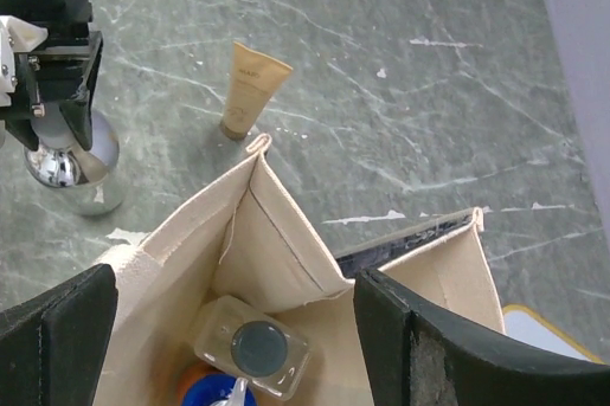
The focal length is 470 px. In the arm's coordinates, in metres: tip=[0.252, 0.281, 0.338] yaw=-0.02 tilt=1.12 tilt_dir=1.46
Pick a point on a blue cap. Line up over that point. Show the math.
Blue cap: pixel (213, 388)
Going straight down, the gripper lands at: (187, 310)
Gap right in the image ≈ 0.012 m
Gap up in the image ≈ -0.058 m
Image right, in the arm's axes = (cos(yaw), sin(yaw)) = (cos(-0.02), sin(-0.02)) = (1.000, -0.020)
Image up, in the arm's axes = (-sin(yaw), cos(yaw)) = (0.020, 1.000)
Move = gap right * image right + gap up * image up = 0.012 * (1.000, -0.020) + (-0.058) * (0.020, 1.000) = (0.011, -0.058) m
Target = tip + move = (0.252, 0.281) + (0.011, -0.058) = (0.263, 0.223) m
Distance to move = sqrt(0.011^2 + (-0.058)^2) = 0.059 m
Already lined up (within 0.02 m)? 0.059 >= 0.02, so no
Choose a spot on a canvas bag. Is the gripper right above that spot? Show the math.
Canvas bag: pixel (239, 240)
Going straight down, the gripper lands at: (187, 310)
Gap right in the image ≈ 0.017 m
Gap up in the image ≈ 0.032 m
Image right, in the arm's axes = (cos(yaw), sin(yaw)) = (cos(-0.02), sin(-0.02)) = (1.000, -0.020)
Image up, in the arm's axes = (-sin(yaw), cos(yaw)) = (0.020, 1.000)
Move = gap right * image right + gap up * image up = 0.017 * (1.000, -0.020) + 0.032 * (0.020, 1.000) = (0.018, 0.032) m
Target = tip + move = (0.252, 0.281) + (0.018, 0.032) = (0.270, 0.313) m
Distance to move = sqrt(0.018^2 + 0.032^2) = 0.037 m
Lined up (within 0.02 m)? 0.037 >= 0.02, so no
